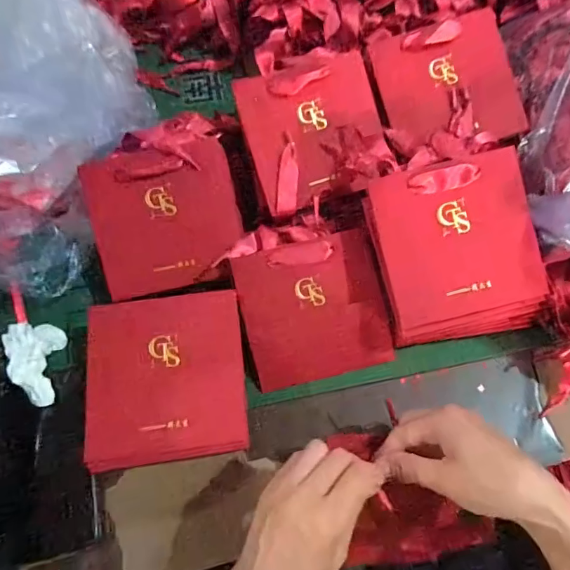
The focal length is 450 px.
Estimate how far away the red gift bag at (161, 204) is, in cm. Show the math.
Endpoints: (147, 130), (189, 286)
Real size ≈ 16.7 cm
Size in the image = √((189 - 147)² + (286 - 130)²) = 162 px
Distance from the camera = focal length · real size / size in the image = 450 · 16.7 / 162 = 46.4 cm
